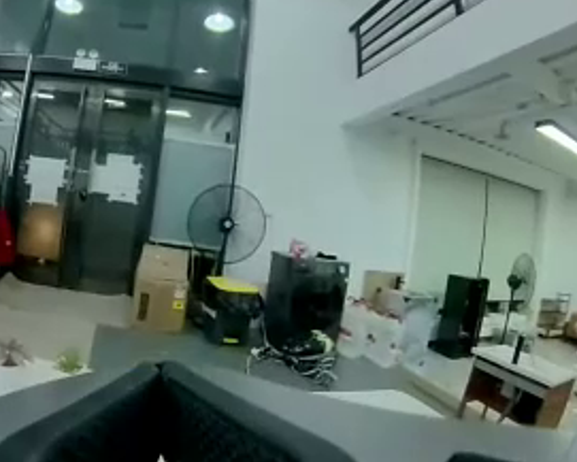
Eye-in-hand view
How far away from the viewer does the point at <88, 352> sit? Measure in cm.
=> 201.8 centimeters
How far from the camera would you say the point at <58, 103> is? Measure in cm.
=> 296.8 centimeters
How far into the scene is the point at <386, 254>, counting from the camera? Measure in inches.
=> 180.1 inches
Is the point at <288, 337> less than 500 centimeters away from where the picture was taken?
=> yes
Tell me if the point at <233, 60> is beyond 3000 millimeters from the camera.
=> yes
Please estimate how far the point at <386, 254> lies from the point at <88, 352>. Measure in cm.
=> 378.1 centimeters
